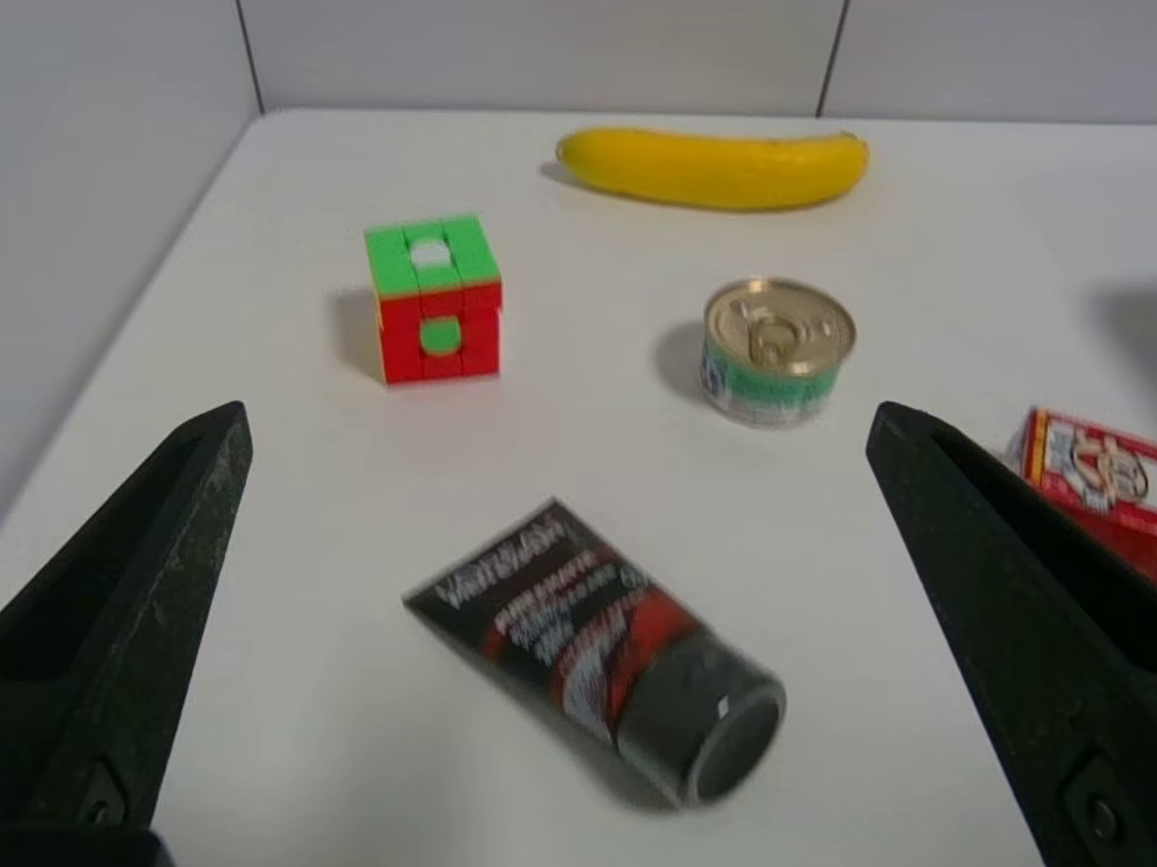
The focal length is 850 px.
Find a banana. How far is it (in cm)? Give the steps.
Pixel: (669, 167)
Endpoints: (564, 166), (863, 173)
Size in the image = sqrt((863 - 564)**2 + (173 - 166)**2) = 299 px
True size ~ 17.5 cm
Depth = focal length * true size / size in the image = 850 * 17.5 / 299 = 49.7 cm
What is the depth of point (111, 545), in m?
0.090
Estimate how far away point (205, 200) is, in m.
0.535
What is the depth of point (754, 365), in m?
0.361
